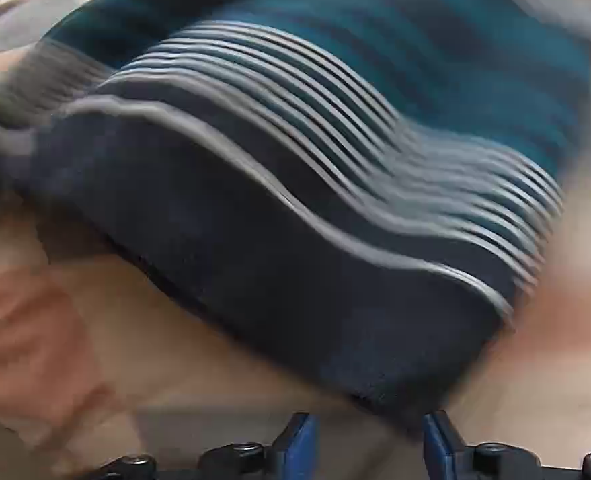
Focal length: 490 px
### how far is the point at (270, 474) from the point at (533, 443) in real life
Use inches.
6.6

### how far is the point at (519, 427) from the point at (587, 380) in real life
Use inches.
1.7

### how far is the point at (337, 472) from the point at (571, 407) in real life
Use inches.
4.5

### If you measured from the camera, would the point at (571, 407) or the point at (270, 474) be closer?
point at (270, 474)

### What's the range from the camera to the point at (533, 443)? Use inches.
7.7

